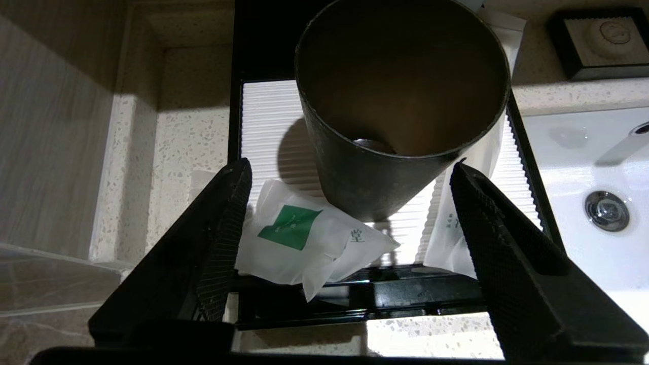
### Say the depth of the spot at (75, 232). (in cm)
21.0 cm

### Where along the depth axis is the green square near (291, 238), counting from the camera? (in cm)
18.5 cm

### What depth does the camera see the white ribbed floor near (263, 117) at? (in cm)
23.9 cm

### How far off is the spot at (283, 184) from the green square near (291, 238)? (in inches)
1.7 in

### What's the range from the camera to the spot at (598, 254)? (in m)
0.414 m

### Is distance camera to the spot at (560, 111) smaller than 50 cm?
yep

